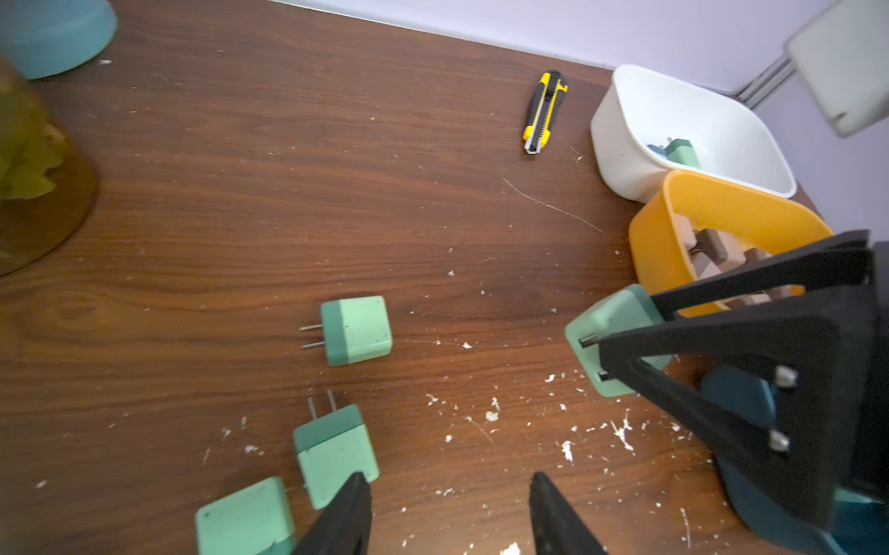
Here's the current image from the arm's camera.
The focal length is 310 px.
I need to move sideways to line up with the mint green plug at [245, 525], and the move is 4in left.
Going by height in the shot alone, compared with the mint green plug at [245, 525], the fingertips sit higher.
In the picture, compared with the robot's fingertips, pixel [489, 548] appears lower.
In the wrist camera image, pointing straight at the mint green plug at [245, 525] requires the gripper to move down.
